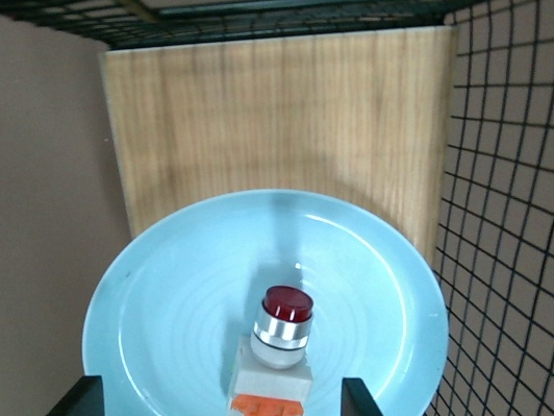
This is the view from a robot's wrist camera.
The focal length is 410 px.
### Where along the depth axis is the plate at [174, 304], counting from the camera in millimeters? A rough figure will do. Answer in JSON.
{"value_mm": 212}

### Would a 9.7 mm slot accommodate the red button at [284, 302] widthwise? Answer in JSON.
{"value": false}

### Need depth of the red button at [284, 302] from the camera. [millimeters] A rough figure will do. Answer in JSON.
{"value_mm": 190}

